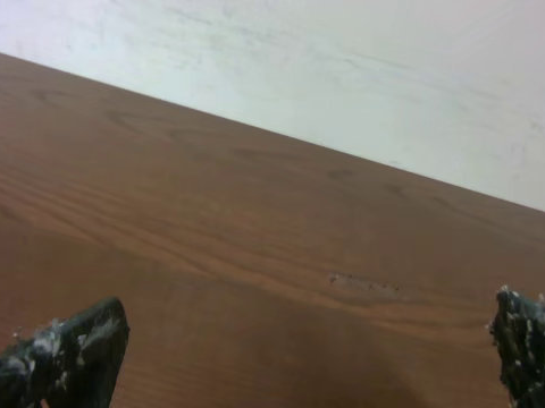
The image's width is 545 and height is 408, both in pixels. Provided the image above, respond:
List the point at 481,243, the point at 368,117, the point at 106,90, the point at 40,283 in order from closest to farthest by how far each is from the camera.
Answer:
the point at 40,283 < the point at 481,243 < the point at 368,117 < the point at 106,90

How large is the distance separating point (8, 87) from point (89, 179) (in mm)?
267

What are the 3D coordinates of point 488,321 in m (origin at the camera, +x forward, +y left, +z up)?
(0.344, -0.213, -0.116)

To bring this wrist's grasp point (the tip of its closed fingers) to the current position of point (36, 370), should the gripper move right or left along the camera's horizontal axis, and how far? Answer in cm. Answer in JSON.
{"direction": "left", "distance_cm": 5.0}

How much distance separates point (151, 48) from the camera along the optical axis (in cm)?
57.3

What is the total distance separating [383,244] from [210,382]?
0.247m

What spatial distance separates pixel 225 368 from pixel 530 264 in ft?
1.324

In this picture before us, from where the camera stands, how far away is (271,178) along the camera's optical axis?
48.8cm

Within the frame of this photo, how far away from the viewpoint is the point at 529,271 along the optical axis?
427mm

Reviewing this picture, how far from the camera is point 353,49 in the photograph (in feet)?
1.668

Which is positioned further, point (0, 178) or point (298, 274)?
point (0, 178)

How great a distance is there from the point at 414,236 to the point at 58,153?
0.431 m

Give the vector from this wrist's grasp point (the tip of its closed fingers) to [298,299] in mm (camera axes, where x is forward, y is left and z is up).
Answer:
(230, -15, -50)

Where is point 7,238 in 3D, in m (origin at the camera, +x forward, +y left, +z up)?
(0.324, 0.220, -0.029)

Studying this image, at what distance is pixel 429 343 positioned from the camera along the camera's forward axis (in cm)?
30.9

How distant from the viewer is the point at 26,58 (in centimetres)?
63.1

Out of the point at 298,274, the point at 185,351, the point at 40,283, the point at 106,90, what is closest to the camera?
the point at 185,351

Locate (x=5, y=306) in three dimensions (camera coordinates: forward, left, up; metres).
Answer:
(0.272, 0.186, -0.072)

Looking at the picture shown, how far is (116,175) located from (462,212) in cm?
46.1

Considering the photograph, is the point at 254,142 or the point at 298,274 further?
the point at 254,142

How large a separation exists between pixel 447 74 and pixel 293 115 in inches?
9.10

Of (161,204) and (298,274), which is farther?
(161,204)

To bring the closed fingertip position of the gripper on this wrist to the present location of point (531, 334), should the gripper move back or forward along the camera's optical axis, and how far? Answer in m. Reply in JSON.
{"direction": "back", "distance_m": 0.019}

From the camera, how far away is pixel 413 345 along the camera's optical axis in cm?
30.5

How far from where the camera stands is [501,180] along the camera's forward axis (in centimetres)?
55.2

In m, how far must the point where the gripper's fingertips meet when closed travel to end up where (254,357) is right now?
0.194

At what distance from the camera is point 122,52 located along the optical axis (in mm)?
588
